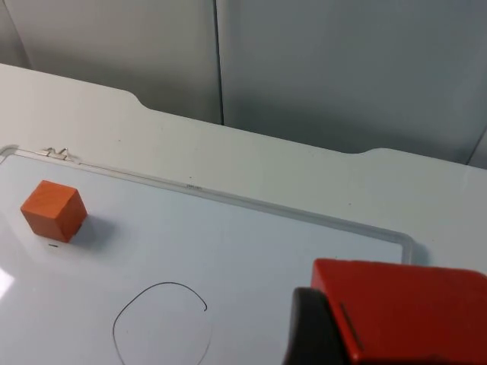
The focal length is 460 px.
Operator: the orange cube at [52, 211] how wide
No need to be exact.
Robot: 7 cm
Operator: Say how far the circle at [161, 323] is from the red cube at [402, 303]. No need to be exact.
Robot: 43 cm
Operator: Work out how far the orange cube at [52, 211] is from the camera's viewpoint. No need to be exact.
Robot: 55 cm
